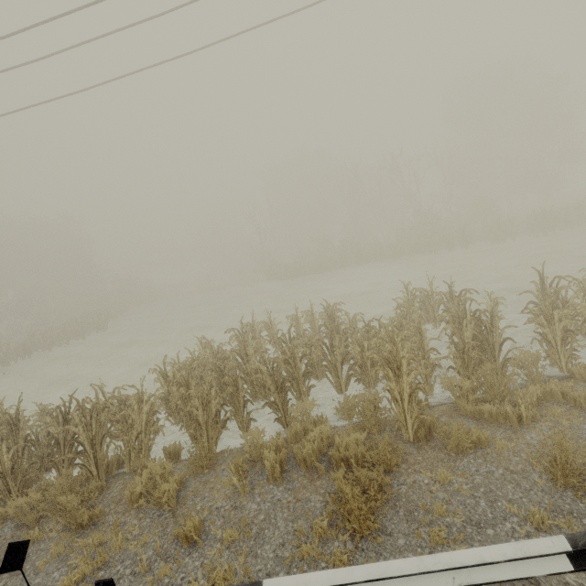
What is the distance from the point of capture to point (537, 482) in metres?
3.77

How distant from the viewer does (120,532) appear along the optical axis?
14.2 ft

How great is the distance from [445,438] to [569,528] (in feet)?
5.15

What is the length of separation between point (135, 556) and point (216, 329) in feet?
48.2

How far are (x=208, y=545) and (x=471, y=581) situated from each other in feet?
10.7

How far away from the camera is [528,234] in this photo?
21.9m

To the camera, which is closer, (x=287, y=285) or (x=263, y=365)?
(x=263, y=365)

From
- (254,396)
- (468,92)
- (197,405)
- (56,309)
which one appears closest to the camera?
(197,405)

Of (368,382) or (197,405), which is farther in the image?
(368,382)

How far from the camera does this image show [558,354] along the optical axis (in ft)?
19.7

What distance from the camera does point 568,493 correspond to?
11.6ft

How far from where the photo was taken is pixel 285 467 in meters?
5.01

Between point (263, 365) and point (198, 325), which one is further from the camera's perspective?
point (198, 325)

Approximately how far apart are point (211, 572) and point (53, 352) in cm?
2673

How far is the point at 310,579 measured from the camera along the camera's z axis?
248 cm

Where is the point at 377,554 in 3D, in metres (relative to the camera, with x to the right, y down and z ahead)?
(0.98, 3.03, 3.39)

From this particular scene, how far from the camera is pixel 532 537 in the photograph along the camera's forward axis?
10.5 ft

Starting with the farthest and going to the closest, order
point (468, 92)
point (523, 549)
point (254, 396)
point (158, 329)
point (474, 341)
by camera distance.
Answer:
point (468, 92) → point (158, 329) → point (254, 396) → point (474, 341) → point (523, 549)

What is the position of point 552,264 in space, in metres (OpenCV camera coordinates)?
(12.75, -1.42, 14.39)
